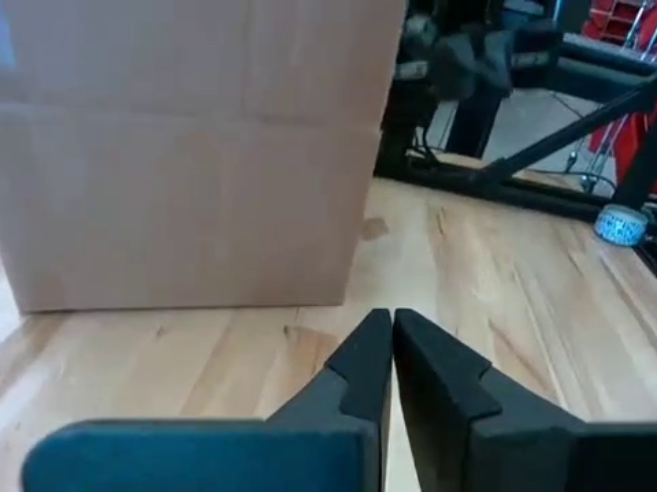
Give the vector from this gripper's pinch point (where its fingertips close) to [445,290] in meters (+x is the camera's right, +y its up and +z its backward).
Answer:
(0.105, -0.026, -0.343)

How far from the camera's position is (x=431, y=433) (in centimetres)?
7.4

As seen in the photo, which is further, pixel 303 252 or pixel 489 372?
pixel 303 252

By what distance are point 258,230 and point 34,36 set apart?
0.526ft

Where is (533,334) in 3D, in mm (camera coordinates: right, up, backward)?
(196, -85, -412)

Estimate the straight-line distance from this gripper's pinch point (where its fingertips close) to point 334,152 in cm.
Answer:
19.6

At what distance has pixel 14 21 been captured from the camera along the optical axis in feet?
0.75

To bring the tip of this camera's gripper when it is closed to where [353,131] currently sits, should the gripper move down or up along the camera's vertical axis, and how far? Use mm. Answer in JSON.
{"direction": "up", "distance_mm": 93}

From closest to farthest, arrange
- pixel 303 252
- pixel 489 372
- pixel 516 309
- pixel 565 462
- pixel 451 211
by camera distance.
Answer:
1. pixel 565 462
2. pixel 489 372
3. pixel 303 252
4. pixel 516 309
5. pixel 451 211

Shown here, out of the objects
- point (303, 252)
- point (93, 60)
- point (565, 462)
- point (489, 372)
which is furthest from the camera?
point (303, 252)

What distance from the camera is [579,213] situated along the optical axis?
656mm

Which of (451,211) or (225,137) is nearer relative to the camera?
(225,137)

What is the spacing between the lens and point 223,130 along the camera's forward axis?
10.72 inches

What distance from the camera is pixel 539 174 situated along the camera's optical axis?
0.78m

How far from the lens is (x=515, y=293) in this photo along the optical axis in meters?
0.47

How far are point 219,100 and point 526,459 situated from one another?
0.26 metres

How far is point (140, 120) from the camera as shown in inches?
10.38

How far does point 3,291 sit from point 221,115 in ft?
0.79

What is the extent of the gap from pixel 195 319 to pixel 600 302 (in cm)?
42.6

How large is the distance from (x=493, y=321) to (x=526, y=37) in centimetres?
27.9

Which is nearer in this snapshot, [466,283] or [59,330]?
[59,330]

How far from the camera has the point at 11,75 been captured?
242 mm

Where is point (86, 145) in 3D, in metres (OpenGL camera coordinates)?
(-0.142, 0.059, -0.268)

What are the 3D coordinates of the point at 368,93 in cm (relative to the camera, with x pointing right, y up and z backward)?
(2.5, 9.3, -26.9)

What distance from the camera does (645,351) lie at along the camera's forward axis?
16.26 inches

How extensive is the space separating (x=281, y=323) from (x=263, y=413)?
0.290 feet

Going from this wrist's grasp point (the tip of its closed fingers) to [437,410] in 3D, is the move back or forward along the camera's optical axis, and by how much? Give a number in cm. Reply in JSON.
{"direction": "back", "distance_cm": 3.8}
